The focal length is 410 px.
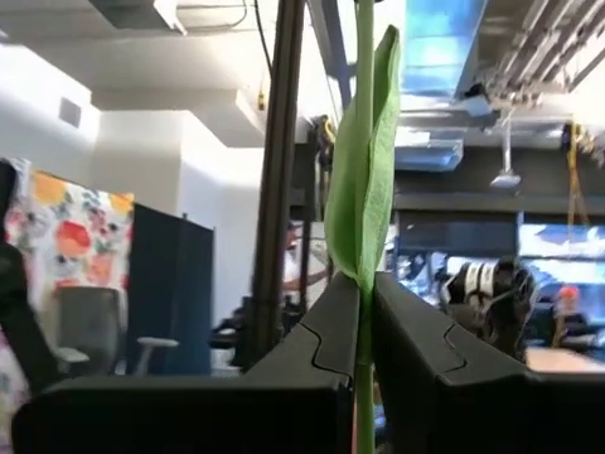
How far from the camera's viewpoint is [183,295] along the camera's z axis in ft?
12.234

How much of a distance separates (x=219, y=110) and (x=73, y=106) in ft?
4.619

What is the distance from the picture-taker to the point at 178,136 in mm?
4193

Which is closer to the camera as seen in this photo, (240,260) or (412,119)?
(412,119)

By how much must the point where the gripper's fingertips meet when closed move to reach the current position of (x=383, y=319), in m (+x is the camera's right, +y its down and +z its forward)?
(-0.001, 0.002, -0.022)

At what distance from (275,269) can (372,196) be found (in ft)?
1.544

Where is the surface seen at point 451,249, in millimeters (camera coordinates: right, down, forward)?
(1759, 259, 4704)

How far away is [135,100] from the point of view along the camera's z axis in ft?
14.096

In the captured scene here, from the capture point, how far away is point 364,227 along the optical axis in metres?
0.099

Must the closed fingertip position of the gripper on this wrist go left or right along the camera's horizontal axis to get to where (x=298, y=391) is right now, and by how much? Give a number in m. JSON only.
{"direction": "left", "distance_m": 0.019}

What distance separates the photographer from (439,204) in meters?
4.737

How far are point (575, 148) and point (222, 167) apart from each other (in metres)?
4.001

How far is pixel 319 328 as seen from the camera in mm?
72

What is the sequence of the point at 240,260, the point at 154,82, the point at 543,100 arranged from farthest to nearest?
the point at 240,260, the point at 154,82, the point at 543,100

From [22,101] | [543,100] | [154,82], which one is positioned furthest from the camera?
[154,82]

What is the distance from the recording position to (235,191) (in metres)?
4.952

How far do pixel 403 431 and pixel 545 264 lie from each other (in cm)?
514.0

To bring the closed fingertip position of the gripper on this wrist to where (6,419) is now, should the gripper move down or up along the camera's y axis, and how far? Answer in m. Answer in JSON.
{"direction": "down", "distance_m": 0.996}

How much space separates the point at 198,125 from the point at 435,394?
183.38 inches

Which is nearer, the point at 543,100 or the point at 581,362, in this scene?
the point at 581,362

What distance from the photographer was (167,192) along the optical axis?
407.5 cm

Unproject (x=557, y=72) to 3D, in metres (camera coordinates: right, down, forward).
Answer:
(1.997, -1.208, 3.032)

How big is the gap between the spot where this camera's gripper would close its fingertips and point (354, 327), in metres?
0.036

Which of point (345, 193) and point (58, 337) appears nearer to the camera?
point (345, 193)

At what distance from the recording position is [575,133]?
406.9 centimetres

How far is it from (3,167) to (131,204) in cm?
99.3

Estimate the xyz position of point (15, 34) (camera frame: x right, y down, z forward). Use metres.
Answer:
(-2.380, -1.600, 3.539)
